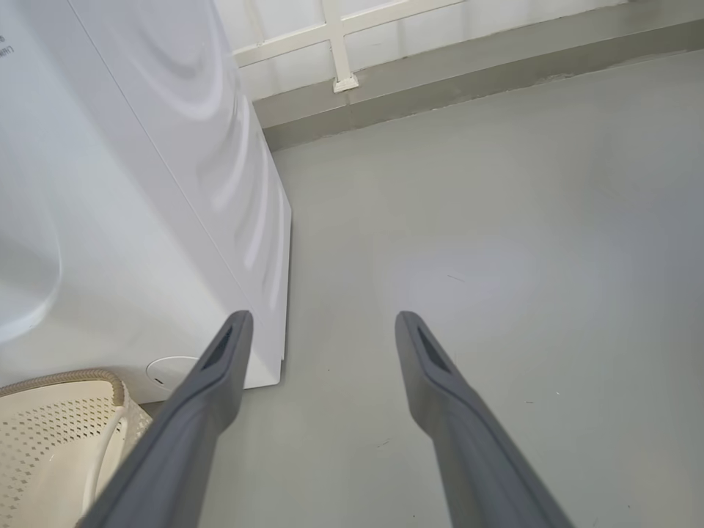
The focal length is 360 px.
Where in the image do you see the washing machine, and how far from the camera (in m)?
(136, 182), 0.242 m

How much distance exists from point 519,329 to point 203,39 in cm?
51.8

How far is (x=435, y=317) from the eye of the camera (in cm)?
49.0

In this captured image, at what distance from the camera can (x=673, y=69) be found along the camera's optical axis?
0.800 meters

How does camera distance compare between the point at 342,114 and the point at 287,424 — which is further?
the point at 342,114

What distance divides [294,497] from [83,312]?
290 millimetres

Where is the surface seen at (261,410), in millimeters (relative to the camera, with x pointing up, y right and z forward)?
(-189, -116, 450)

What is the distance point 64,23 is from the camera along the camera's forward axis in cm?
19.3

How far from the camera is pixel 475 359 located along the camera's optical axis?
0.437m

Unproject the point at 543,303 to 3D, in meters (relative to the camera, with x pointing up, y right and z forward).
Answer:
(-0.050, 0.236, 0.470)

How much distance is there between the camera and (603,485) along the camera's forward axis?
0.327m

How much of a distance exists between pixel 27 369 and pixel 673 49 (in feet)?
4.521

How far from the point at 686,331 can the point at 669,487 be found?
16.9cm

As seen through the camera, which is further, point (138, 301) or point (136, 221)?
point (138, 301)

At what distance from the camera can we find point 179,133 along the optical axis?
314 millimetres

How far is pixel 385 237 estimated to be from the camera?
63.1 centimetres

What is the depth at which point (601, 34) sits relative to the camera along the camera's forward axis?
86.0cm

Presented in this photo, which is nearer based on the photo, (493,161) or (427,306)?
(427,306)
